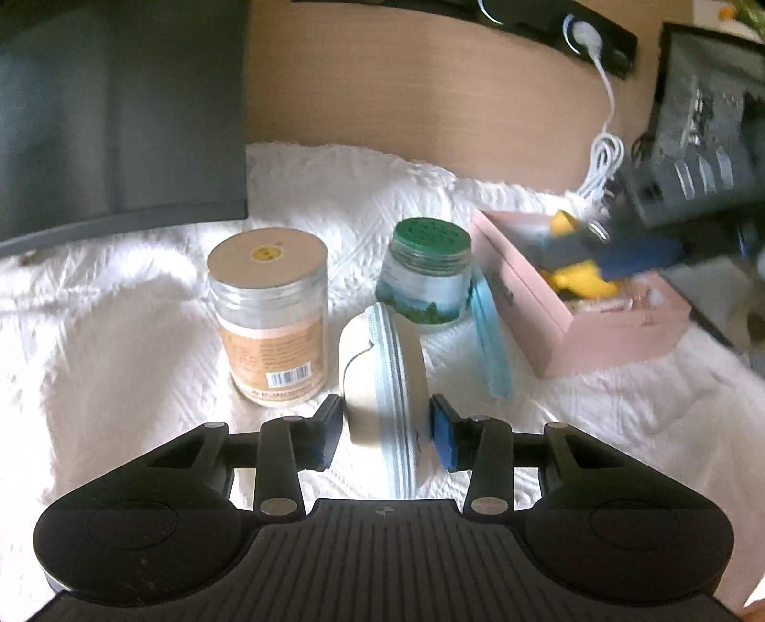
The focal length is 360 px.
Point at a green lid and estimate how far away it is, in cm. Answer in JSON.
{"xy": [434, 236], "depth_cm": 28.3}
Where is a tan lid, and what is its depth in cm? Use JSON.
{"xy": [258, 258], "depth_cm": 20.1}
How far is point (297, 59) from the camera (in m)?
0.305
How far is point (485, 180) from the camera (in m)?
0.445
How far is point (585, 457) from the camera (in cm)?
7.5
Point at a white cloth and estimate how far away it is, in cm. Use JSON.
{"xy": [113, 359], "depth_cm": 22.4}
